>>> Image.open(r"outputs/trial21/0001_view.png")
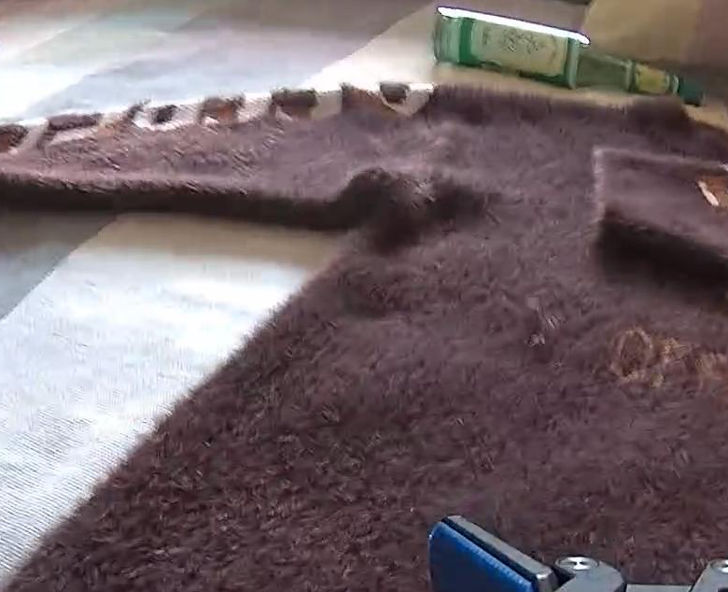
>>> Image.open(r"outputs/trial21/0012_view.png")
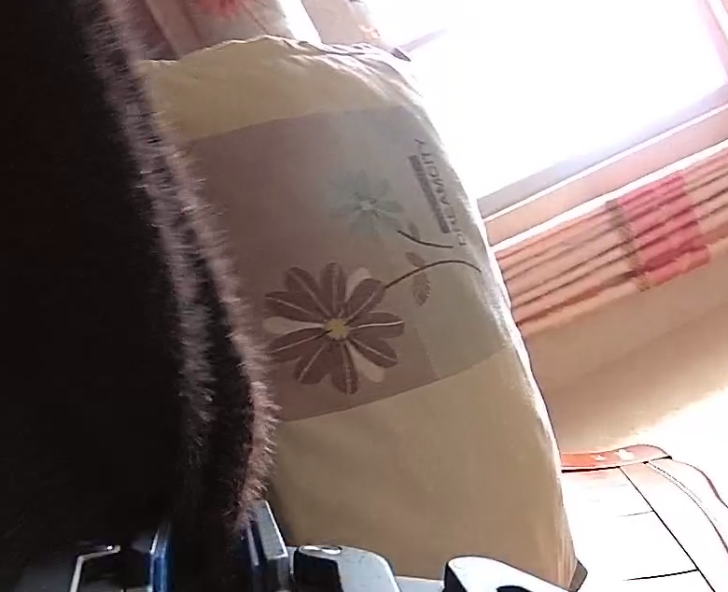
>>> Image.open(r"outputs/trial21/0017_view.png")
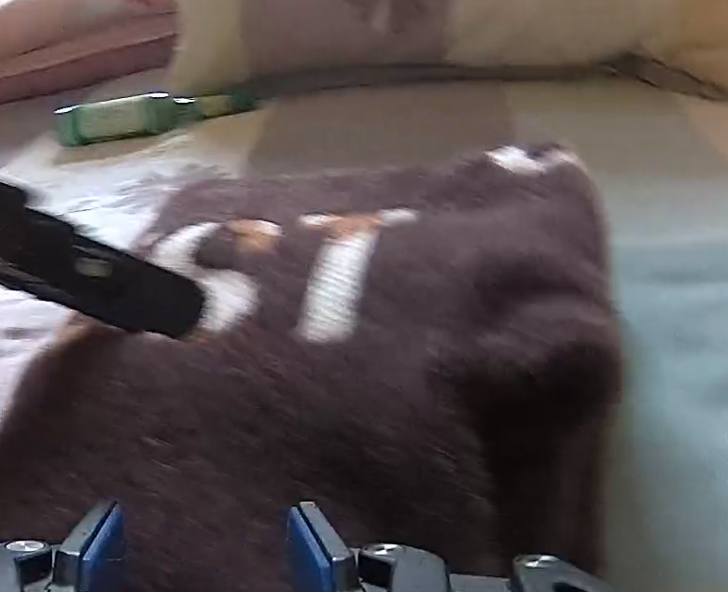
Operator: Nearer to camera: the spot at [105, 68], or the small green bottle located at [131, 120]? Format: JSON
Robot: {"result": "small green bottle located at [131, 120]"}
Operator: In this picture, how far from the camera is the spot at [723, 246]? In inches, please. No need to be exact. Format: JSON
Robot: {"result_in": 16}
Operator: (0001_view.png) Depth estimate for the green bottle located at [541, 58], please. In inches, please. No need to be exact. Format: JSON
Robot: {"result_in": 23}
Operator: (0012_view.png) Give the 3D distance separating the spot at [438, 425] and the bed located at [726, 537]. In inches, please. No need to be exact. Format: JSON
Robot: {"result_in": 37}
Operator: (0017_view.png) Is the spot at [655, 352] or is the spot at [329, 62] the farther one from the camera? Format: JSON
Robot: {"result": "spot at [329, 62]"}
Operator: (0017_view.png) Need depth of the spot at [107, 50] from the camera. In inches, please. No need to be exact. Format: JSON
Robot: {"result_in": 41}
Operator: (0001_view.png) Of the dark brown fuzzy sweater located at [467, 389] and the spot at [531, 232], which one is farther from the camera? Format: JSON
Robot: {"result": "spot at [531, 232]"}
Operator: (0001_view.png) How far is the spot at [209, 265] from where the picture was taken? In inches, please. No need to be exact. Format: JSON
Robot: {"result_in": 14}
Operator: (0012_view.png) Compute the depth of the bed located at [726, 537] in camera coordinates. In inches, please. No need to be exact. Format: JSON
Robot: {"result_in": 45}
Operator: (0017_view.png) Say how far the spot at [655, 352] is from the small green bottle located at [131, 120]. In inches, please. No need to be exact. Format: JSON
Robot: {"result_in": 25}
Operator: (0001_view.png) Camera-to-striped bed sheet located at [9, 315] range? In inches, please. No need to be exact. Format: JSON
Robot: {"result_in": 13}
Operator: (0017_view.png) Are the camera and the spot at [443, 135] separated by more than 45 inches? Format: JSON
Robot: {"result": false}
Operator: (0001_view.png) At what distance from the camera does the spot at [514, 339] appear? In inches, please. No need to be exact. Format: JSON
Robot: {"result_in": 12}
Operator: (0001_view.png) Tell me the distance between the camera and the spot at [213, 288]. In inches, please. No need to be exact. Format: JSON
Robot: {"result_in": 13}
